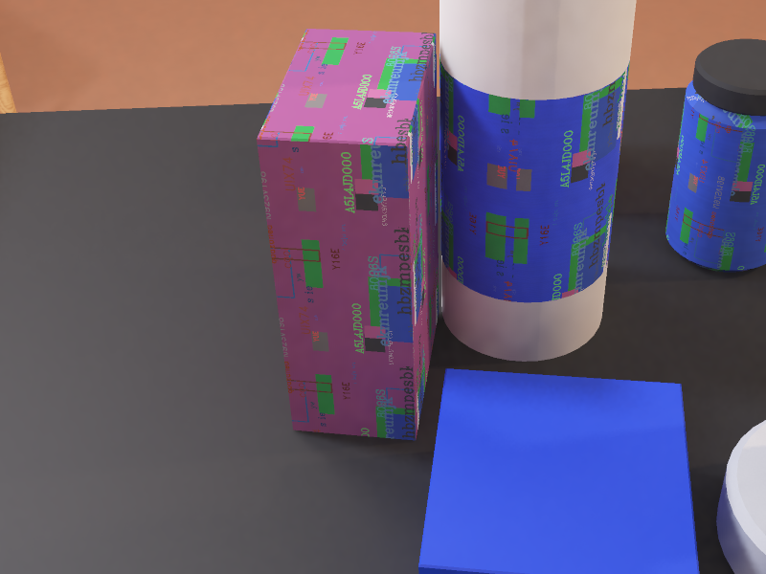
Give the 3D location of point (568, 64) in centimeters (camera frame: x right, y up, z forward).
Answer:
(7.9, 9.5, 48.7)

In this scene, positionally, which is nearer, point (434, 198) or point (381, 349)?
point (381, 349)

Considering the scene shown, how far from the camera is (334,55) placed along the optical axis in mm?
507

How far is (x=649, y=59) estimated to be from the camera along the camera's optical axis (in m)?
2.371

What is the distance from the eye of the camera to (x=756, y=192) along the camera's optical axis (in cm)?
60.3

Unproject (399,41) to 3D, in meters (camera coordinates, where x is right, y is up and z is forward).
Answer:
(0.008, 0.111, 0.515)

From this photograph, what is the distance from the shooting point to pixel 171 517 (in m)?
0.521

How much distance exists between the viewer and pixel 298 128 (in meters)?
0.459

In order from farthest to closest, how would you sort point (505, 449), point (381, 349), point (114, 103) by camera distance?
point (114, 103) > point (381, 349) > point (505, 449)

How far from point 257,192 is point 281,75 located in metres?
1.704

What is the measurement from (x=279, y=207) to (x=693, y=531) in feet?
0.690

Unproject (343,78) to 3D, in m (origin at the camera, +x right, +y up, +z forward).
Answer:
(-0.017, 0.090, 0.490)

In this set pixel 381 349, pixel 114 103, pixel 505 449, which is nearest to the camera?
pixel 505 449

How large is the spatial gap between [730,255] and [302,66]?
274mm

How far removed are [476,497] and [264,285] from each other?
0.240m

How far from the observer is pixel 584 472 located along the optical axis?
0.461 m

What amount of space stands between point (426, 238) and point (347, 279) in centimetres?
6.1

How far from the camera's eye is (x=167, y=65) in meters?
2.434

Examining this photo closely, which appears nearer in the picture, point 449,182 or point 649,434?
point 649,434

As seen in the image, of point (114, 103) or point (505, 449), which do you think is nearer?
point (505, 449)

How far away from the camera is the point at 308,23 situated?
8.418 ft

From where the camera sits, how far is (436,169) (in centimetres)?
56.2

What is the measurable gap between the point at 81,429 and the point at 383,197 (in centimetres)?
21.2
